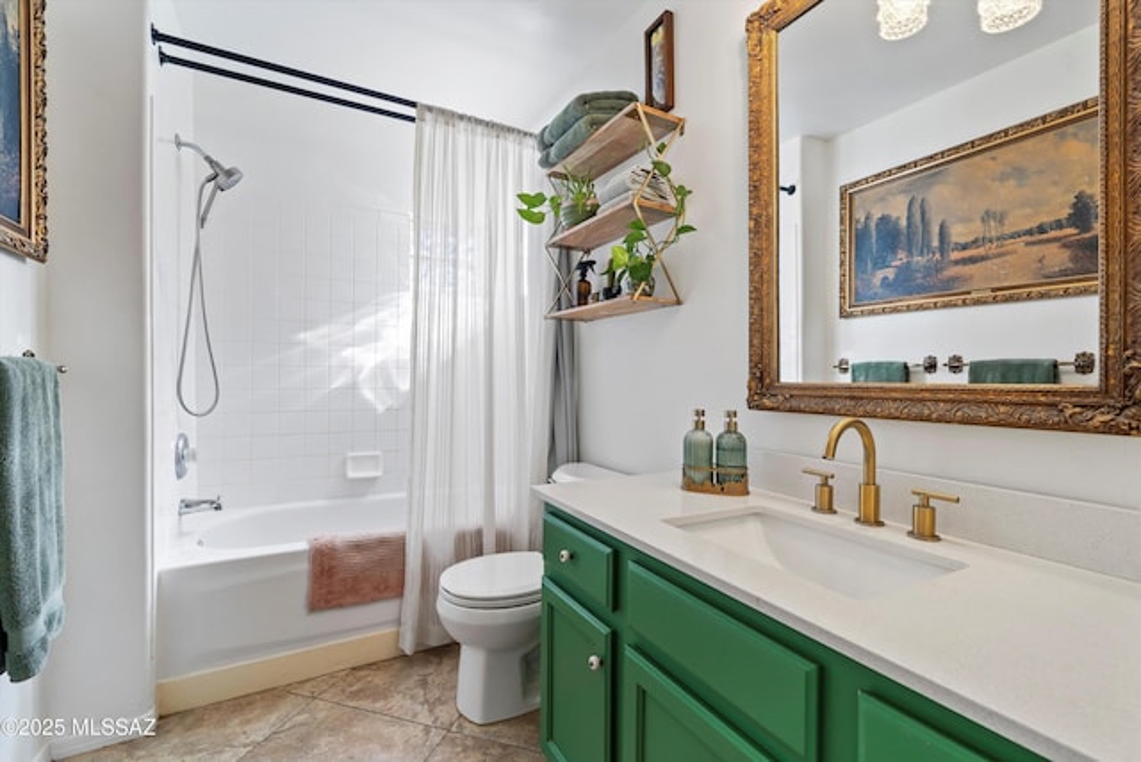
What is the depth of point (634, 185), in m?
1.670
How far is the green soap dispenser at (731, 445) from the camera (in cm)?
134.6
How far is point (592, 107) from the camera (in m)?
1.821
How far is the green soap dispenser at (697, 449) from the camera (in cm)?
138.7
